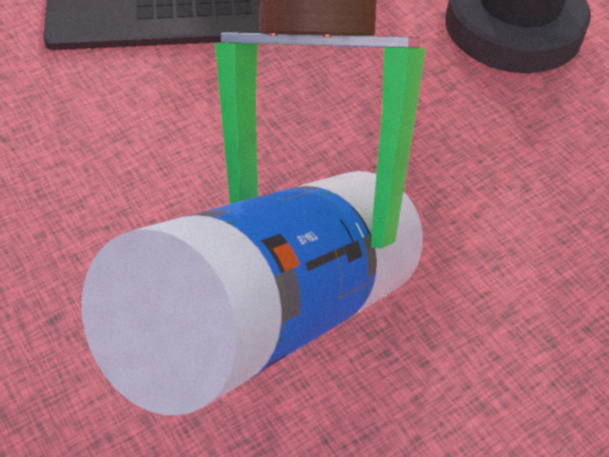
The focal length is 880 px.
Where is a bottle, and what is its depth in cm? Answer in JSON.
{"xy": [238, 288], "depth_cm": 39.2}
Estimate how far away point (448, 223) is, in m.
0.728
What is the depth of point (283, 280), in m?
0.425
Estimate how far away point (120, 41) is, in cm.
83.7
